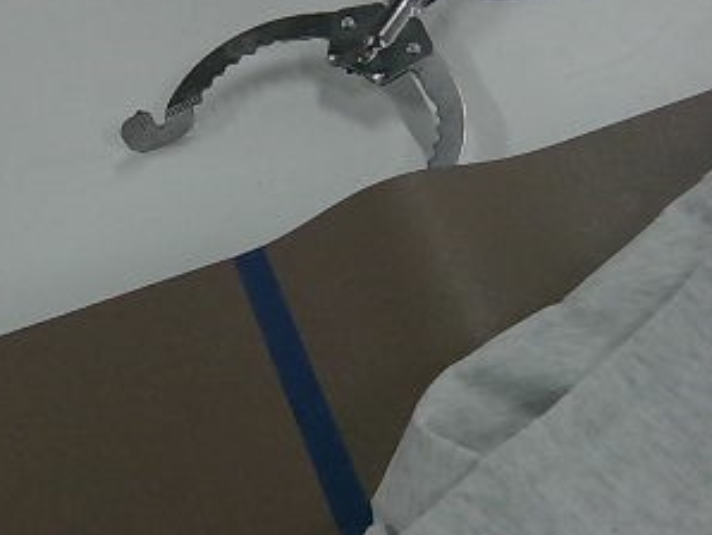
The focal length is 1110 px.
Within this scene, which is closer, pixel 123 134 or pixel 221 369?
pixel 221 369

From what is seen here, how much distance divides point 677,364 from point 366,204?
0.344 feet

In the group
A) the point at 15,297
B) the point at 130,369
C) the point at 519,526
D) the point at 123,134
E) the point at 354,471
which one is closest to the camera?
the point at 519,526

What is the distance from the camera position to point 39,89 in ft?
1.783

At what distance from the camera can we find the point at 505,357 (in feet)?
0.986

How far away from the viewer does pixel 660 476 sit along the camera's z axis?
0.283 meters

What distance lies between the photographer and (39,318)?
0.463m

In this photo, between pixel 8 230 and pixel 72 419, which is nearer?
pixel 72 419

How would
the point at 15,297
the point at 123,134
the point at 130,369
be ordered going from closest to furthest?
the point at 130,369, the point at 15,297, the point at 123,134

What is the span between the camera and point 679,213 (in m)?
0.324

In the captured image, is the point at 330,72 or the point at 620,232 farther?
the point at 330,72

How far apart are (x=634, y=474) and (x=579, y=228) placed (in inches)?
3.55

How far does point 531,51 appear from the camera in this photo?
53.4 centimetres

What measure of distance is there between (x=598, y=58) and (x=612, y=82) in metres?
0.017

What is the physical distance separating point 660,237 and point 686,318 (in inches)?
1.09

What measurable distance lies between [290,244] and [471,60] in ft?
0.731

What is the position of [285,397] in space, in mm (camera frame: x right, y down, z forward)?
(-20, 37, 318)

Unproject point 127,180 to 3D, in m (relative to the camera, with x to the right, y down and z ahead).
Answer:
(-0.104, -0.040, 0.505)

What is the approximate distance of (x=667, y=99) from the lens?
511 millimetres

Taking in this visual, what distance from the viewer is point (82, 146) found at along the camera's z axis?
51.9 centimetres

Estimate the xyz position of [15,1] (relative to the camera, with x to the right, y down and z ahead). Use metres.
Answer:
(-0.180, -0.141, 0.582)

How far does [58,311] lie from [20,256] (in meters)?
0.037

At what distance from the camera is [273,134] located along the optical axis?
514mm
